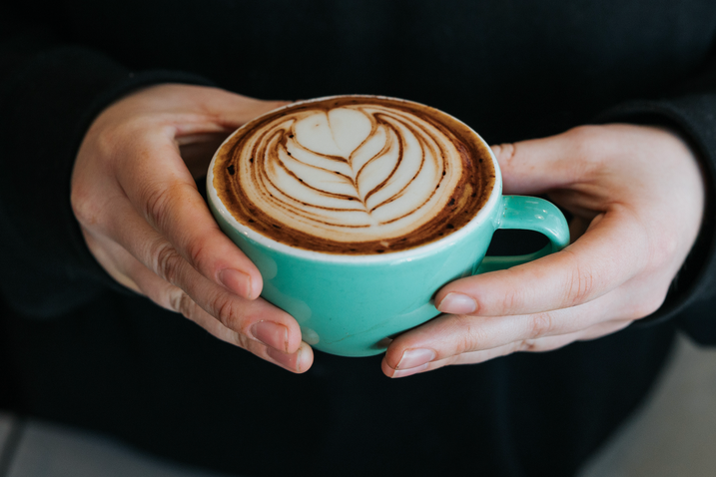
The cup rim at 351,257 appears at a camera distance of 0.254 m.
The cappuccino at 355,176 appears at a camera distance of 0.302 m.
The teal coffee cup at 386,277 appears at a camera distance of 0.259 m.
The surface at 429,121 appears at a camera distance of 0.327 m.
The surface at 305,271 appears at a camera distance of 0.260 m.
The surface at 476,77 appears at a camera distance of 0.433 m.
